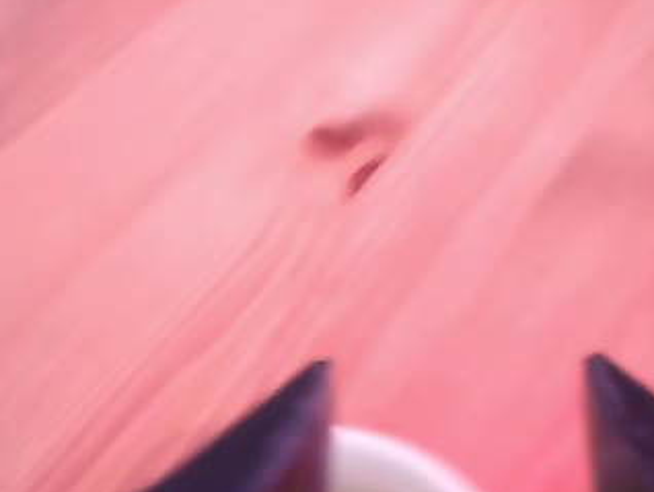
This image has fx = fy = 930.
Query: Is it the case that pixel (469,221) lies farther from the camera than pixel (284,466)? Yes or no?
Result: yes
Query: Quick one: depth of pixel (202,225)? I need it in millimetres. Tell me briefly.
Result: 279 mm, roughly.
Query: Need the closer of pixel (231,460) and pixel (504,235) to the camera. Tell me briefly.
Result: Pixel (231,460) is closer to the camera.
Query: Could you estimate how far pixel (1,324) is from the camera? I need it in millimetres. Tell me briefly.
Result: Roughly 266 mm from the viewpoint.
Query: depth of pixel (81,73)
I need it in millimetres. Tell me briefly.
Result: 301 mm, roughly.
Query: Taking depth into account, what's the distance between pixel (1,324) and pixel (81,73)? I need it in millimetres. Tell me briefly.
Result: 84 mm or so.
